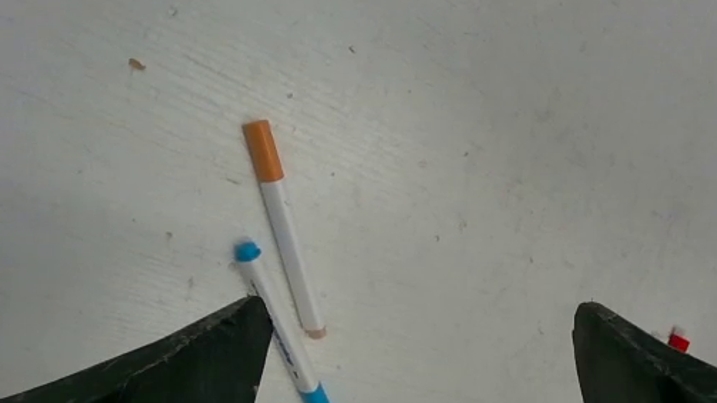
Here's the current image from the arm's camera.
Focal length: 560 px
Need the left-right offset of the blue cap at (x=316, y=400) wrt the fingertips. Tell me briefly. For the blue cap at (x=316, y=400): 0.065 metres left.
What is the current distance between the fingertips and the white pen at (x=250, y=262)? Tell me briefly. The gap is 0.164 metres.
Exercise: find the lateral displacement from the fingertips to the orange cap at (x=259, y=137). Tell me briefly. Should be 0.085 metres left.
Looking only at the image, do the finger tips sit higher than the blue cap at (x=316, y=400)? Yes.
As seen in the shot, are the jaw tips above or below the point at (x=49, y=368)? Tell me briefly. In the shot, the jaw tips are above the point at (x=49, y=368).
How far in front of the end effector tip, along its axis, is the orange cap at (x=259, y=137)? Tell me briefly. 0.138 metres more.
